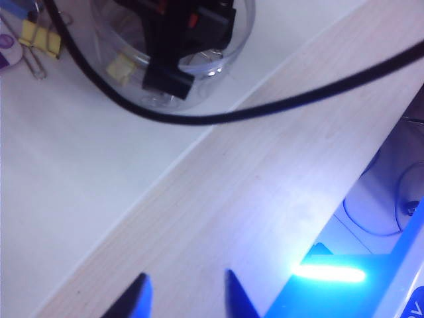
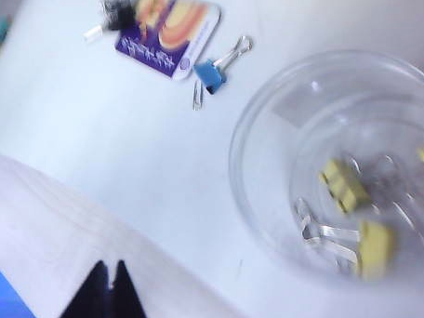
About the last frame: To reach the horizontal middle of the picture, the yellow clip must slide left.
